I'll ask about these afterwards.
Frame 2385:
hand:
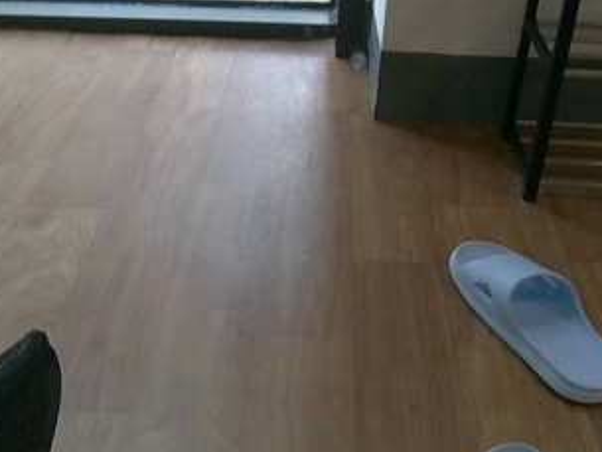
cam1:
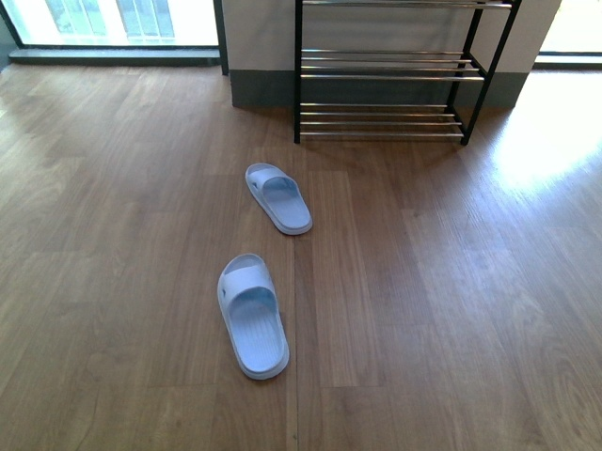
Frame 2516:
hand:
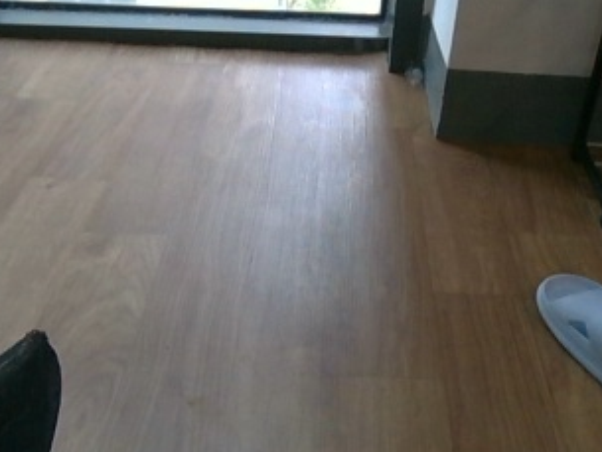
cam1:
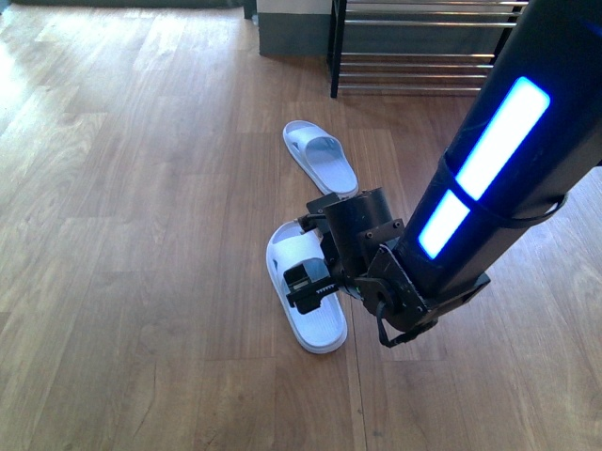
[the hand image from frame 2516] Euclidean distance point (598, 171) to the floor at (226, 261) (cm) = 54.1
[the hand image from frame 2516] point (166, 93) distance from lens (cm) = 132.9
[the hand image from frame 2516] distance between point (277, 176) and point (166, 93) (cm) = 33.5
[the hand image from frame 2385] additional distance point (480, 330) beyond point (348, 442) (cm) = 11.7
